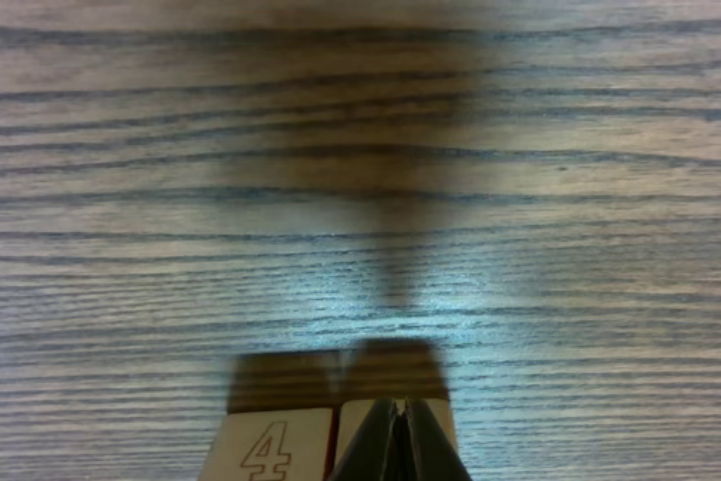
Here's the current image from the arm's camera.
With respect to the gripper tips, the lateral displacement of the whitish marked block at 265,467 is 1.2 in to the left.
